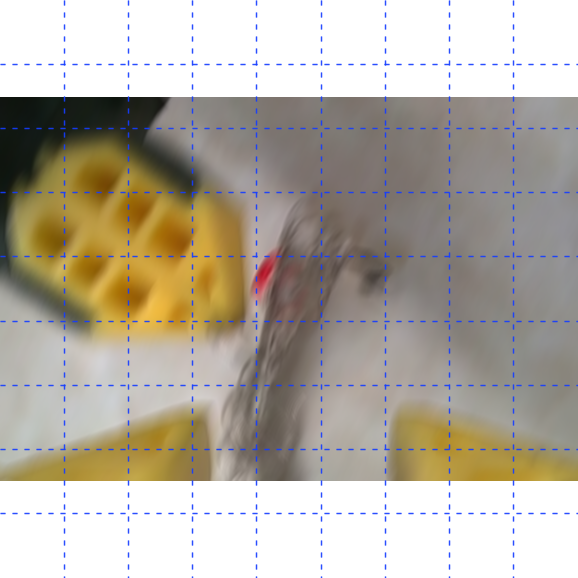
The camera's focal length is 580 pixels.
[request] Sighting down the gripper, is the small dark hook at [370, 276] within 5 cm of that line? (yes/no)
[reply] no
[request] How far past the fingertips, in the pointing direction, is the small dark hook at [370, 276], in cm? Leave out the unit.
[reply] 19.1
